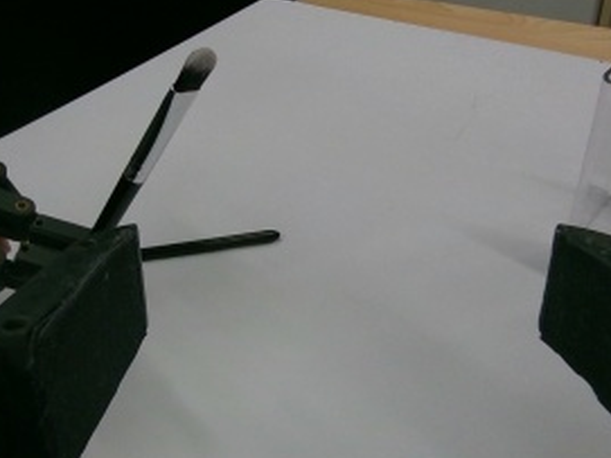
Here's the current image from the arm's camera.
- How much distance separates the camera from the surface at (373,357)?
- 23.5 centimetres
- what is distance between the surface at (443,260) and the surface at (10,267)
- 20.5 centimetres
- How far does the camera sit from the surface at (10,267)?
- 18.4 centimetres
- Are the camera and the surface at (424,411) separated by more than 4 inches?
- Yep
